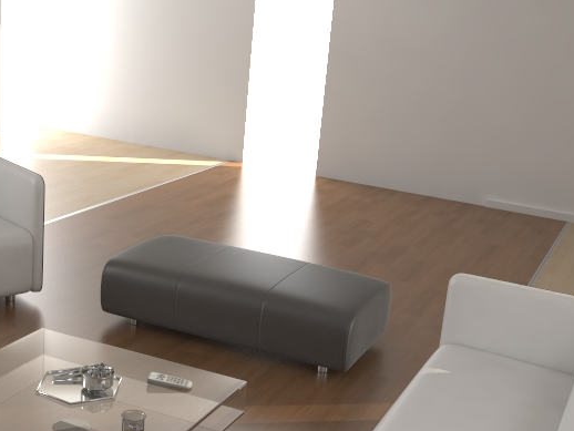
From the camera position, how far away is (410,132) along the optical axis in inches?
321

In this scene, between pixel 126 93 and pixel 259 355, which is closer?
pixel 259 355

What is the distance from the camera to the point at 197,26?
343 inches

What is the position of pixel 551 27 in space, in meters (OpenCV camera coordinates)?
(2.02, -1.44, 7.56)

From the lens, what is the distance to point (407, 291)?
5710 mm

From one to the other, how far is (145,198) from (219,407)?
4005 millimetres

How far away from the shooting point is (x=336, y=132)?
8405 millimetres

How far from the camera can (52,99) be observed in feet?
31.0

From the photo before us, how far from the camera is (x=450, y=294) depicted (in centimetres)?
392

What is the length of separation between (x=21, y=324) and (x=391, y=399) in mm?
1805

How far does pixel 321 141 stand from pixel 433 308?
326 cm

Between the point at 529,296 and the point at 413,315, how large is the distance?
1579mm

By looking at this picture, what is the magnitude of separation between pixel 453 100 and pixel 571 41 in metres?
1.01

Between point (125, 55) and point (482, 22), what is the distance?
3.27 meters

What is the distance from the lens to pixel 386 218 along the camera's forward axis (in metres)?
7.32

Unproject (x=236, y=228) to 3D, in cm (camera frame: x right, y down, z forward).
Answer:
(-34, 9, 668)

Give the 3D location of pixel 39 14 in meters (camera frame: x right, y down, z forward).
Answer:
(-2.33, -1.89, 9.31)

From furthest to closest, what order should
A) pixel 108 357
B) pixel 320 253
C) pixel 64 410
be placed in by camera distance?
pixel 320 253 > pixel 108 357 > pixel 64 410

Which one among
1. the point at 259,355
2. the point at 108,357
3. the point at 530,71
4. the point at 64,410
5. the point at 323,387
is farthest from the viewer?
the point at 530,71

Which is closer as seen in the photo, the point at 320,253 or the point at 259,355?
the point at 259,355

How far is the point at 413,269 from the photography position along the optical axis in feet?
20.2

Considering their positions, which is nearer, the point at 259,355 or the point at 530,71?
the point at 259,355

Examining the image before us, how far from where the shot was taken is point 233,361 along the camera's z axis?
4.50 metres
